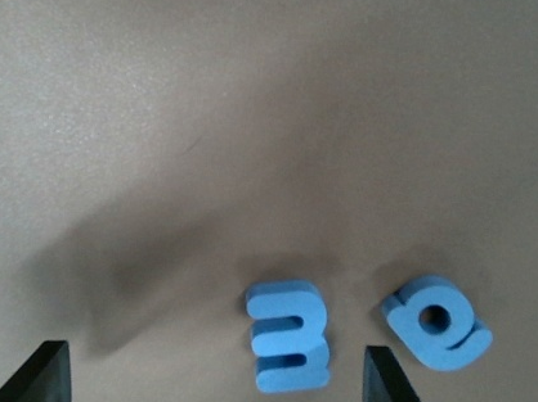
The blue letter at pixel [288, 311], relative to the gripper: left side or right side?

Looks like right.

